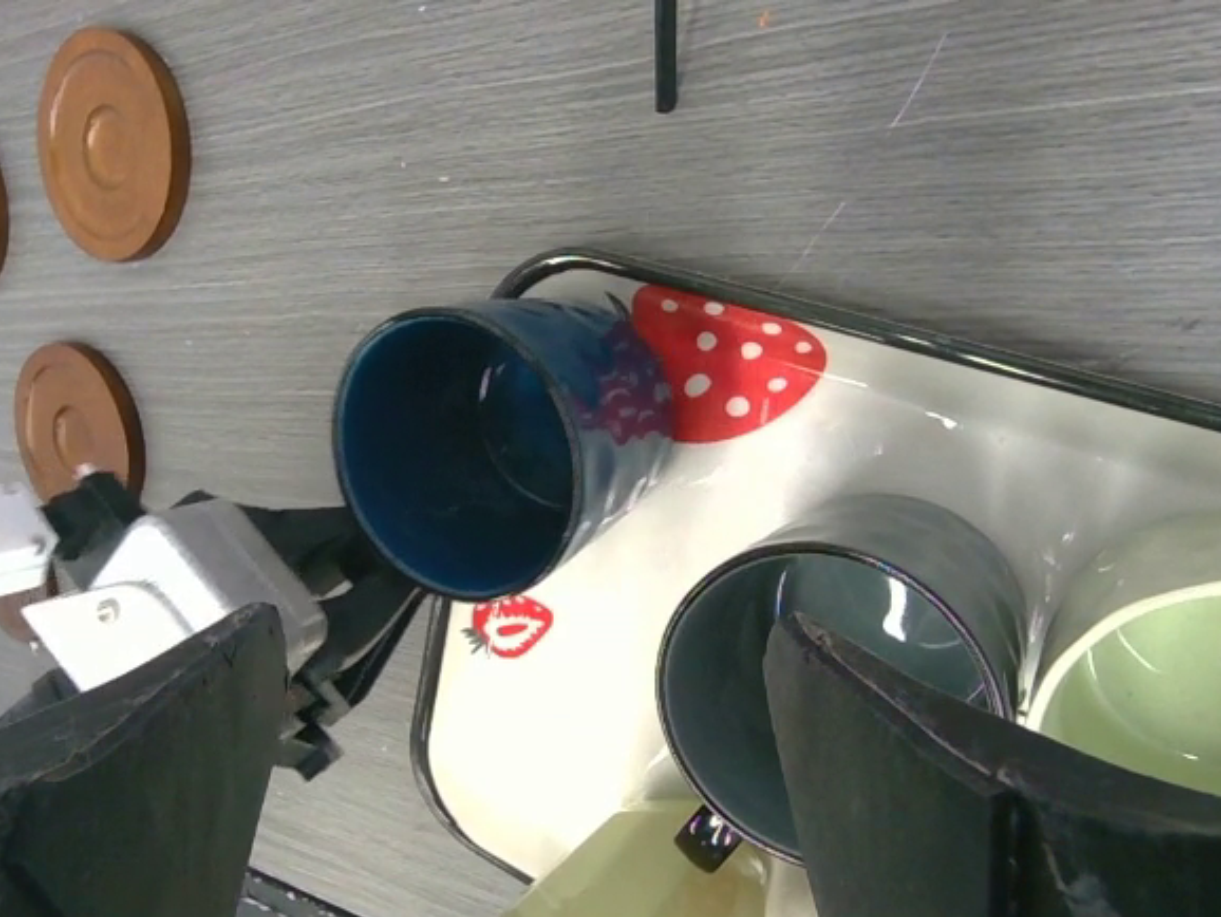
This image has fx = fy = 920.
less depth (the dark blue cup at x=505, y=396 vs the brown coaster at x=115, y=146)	The dark blue cup
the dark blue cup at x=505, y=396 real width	11.2 cm
